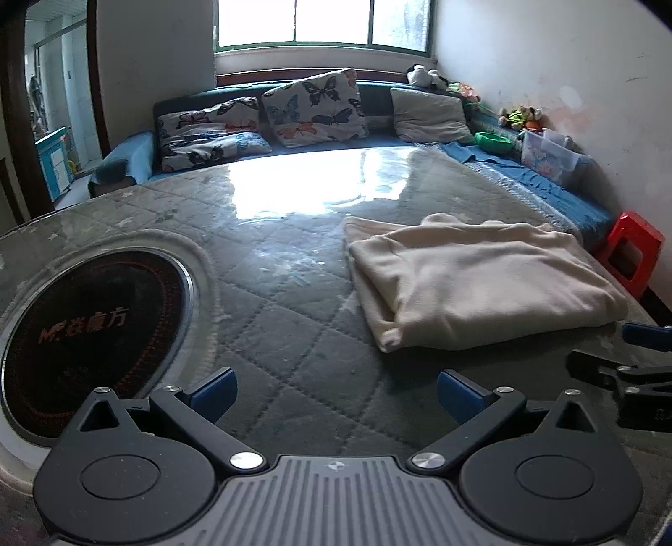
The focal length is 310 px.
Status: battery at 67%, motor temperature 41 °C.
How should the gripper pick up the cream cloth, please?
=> Gently pinch a folded edge and lift slowly.
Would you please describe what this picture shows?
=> A robot gripper is over a table with a quilted-pattern cover, a folded cream cloth and a round black hob, with a blue sofa, cushions and toys by a window behind.
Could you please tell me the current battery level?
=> It's at 67%.
Does the surface at (139,205) or the surface at (312,405) sit farther from the camera?
=> surface at (139,205)
How far away does the table at pixel (294,336) sit from the point where this was shot? (in inches) Just the number.
=> 8.7
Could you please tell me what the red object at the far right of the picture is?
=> It looks like a small red plastic stool.
Camera distance of the surface at (532,237)? (in inches) Just the number.
=> 11.9
Depth comparison between the surface at (385,204) and the round hob at pixel (80,332): which is farther?
=> surface at (385,204)
